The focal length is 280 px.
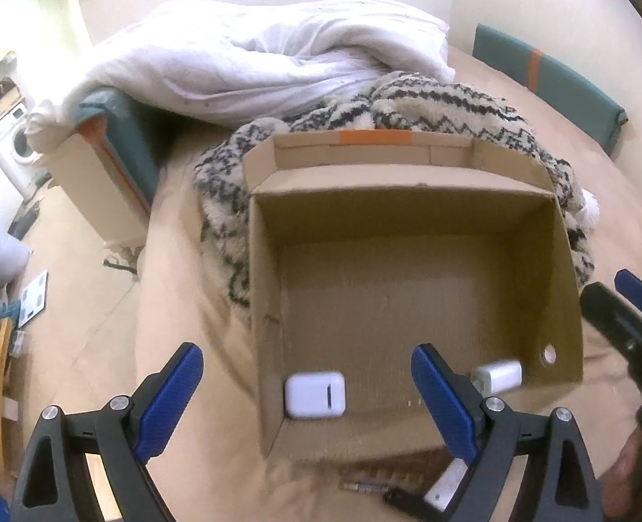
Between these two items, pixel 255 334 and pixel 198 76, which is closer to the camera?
pixel 255 334

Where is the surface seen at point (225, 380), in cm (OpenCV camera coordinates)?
(-9.7, 12.2, 25.5)

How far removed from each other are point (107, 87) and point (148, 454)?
499 millimetres

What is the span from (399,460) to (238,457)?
0.508ft

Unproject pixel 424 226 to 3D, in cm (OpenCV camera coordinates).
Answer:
(10.5, -3.5, 26.7)

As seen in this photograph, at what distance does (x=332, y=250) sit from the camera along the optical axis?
0.29m

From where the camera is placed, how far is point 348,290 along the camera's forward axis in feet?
0.92

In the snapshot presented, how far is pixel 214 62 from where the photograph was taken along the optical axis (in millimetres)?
348

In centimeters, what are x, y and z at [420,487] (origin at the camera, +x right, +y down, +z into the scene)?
(9.9, 21.5, 18.8)

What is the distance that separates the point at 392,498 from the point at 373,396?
10.8cm

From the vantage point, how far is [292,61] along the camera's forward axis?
48.5 cm

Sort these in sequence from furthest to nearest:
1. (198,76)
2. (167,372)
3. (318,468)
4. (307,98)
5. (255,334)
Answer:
1. (307,98)
2. (198,76)
3. (318,468)
4. (255,334)
5. (167,372)

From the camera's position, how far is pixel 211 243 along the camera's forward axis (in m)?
0.32

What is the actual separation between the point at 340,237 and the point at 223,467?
26.2cm

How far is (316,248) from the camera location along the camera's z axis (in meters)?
0.29

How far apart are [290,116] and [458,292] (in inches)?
16.81

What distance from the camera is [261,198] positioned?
0.20 metres

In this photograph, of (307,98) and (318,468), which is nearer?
(318,468)

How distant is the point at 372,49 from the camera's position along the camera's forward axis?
1.698ft

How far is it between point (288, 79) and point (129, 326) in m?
0.90

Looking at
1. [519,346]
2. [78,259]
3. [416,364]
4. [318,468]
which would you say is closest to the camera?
[416,364]

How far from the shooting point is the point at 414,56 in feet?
1.67

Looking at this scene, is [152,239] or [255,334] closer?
[255,334]
